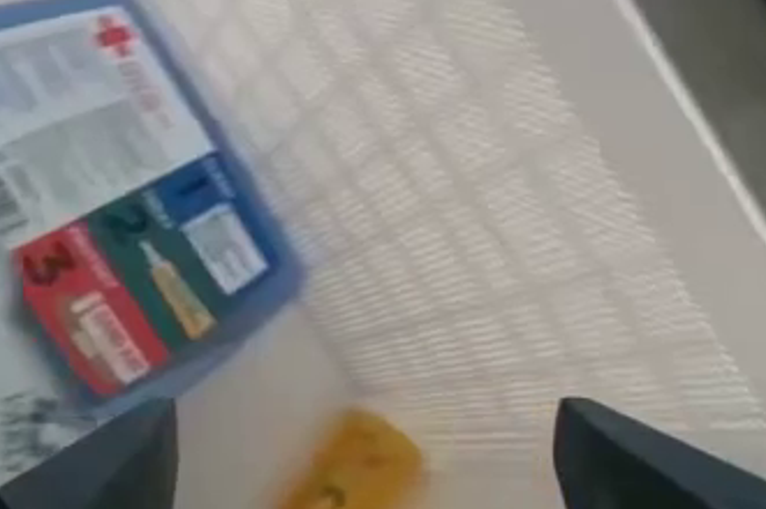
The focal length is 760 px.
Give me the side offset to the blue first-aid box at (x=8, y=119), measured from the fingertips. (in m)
Looks like 0.116 m to the left.
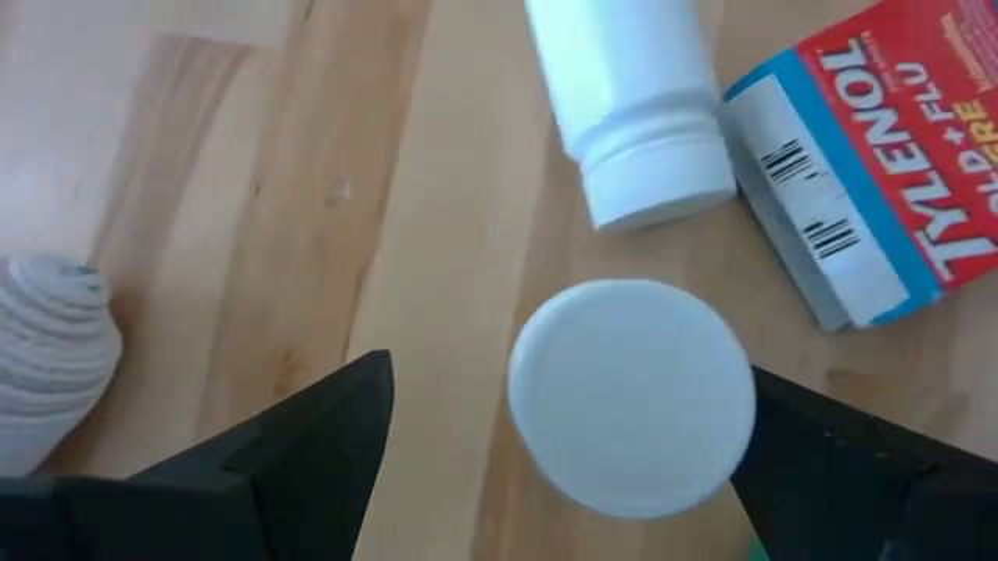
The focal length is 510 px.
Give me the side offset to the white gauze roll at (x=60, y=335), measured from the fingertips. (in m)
Looks like 0.114 m to the left.
